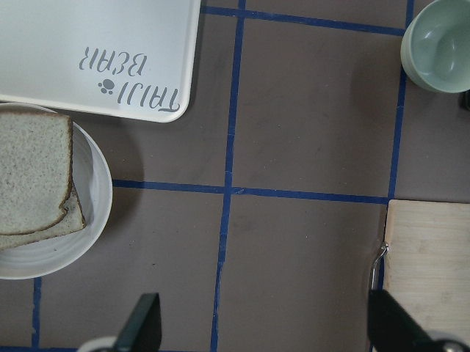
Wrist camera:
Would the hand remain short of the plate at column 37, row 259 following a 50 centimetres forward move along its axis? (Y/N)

N.

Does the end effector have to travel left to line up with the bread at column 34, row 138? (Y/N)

Y.

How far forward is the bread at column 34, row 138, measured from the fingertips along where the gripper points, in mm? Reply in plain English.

In the gripper's forward direction, the gap from the tips to the bread at column 34, row 138 measures 224 millimetres.

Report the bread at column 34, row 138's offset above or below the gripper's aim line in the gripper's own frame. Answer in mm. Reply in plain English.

The gripper's vertical error to the bread at column 34, row 138, expressed in its own frame, is 79 millimetres up.

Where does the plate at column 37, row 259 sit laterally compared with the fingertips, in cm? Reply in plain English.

The lateral move that lines the hand up with the plate at column 37, row 259 is 26.8 centimetres left.

